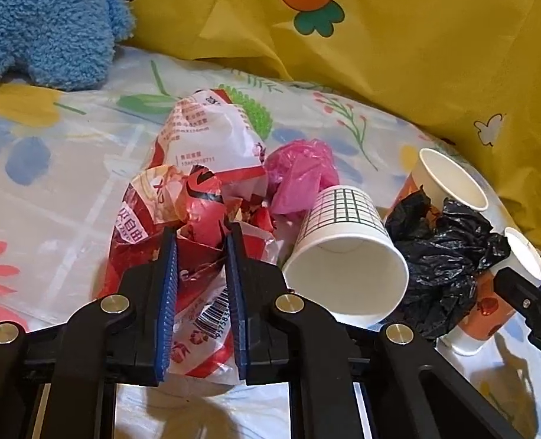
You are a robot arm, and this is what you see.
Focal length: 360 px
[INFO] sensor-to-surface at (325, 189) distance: 23.3 centimetres.
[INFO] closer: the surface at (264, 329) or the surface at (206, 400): The surface at (264, 329).
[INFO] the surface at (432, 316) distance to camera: 20.5 centimetres.
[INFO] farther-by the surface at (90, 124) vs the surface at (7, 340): 17.9 centimetres.
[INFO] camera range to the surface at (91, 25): 23.8 centimetres.
